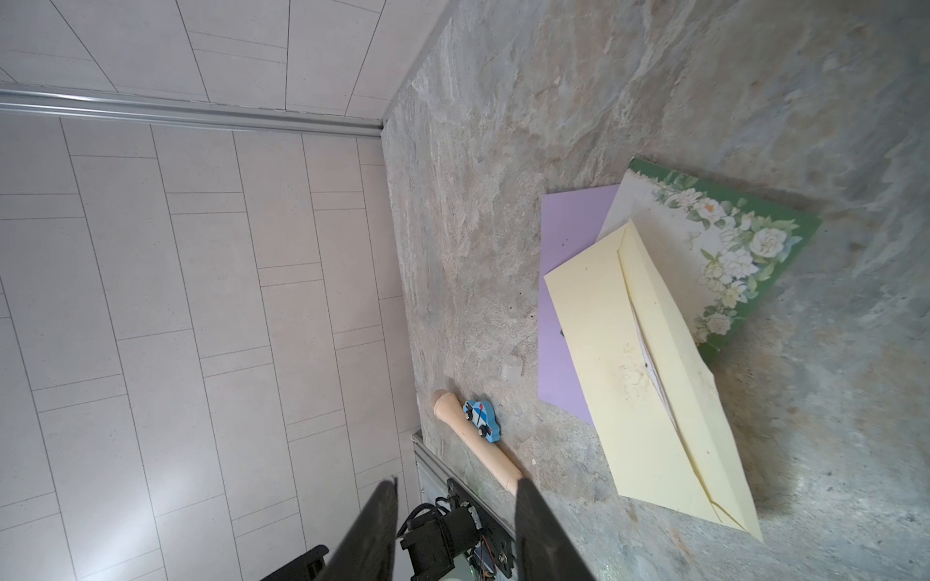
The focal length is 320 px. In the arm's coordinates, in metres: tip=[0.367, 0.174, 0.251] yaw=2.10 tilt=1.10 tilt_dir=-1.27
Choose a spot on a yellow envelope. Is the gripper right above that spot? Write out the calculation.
Yellow envelope: pixel (670, 449)
Going straight down, the gripper lands at: (783, 350)
Error right in the image ≈ -0.047 m
Error up in the image ≈ -0.094 m
Image right, in the arm's axes = (cos(yaw), sin(yaw)) = (cos(2.10), sin(2.10)) = (-0.505, 0.863)
Image up, in the arm's axes = (-sin(yaw), cos(yaw)) = (-0.863, -0.505)
Move = error right · image right + error up · image up = -0.047 · (-0.505, 0.863) + (-0.094) · (-0.863, -0.505) = (0.105, 0.007) m
Goal = tip + move = (0.367, 0.174) + (0.105, 0.007) = (0.472, 0.181) m
Distance to move = √(0.105² + 0.007²) = 0.105 m
Lined up (within 0.02 m)? 0.105 ≥ 0.02, so no
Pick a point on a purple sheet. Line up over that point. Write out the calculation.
Purple sheet: pixel (573, 210)
Going straight down, the gripper lands at: (783, 350)
Error right in the image ≈ -0.165 m
Error up in the image ≈ 0.080 m
Image right, in the arm's axes = (cos(yaw), sin(yaw)) = (cos(2.10), sin(2.10)) = (-0.505, 0.863)
Image up, in the arm's axes = (-sin(yaw), cos(yaw)) = (-0.863, -0.505)
Move = error right · image right + error up · image up = -0.165 · (-0.505, 0.863) + 0.080 · (-0.863, -0.505) = (0.014, -0.183) m
Goal = tip + move = (0.367, 0.174) + (0.014, -0.183) = (0.381, -0.009) m
Distance to move = √(0.014² + (-0.183)²) = 0.184 m
Lined up to begin with (within 0.02 m)? 0.184 ≥ 0.02, so no
